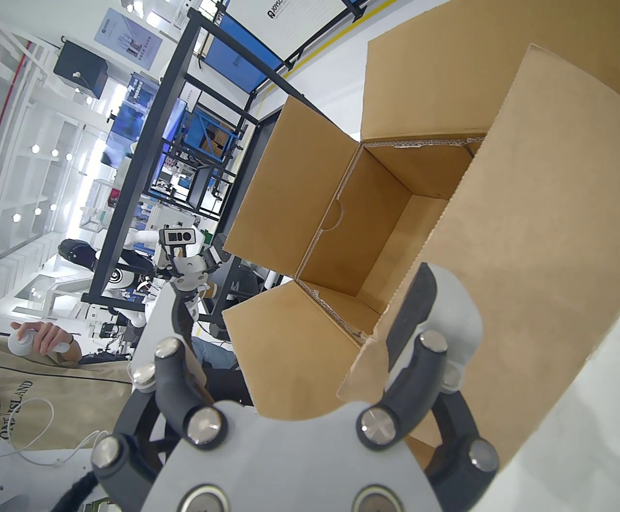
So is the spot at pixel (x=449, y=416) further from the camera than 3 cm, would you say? Yep.
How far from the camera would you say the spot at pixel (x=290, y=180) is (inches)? 13.3 in or so.
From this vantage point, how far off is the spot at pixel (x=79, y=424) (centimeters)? 52.9 cm.
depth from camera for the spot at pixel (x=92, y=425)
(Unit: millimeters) It's 542 mm away.
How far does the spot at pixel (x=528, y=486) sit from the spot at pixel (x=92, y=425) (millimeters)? It comes to 820 mm.
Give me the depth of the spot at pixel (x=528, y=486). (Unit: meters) That's 0.221 m.
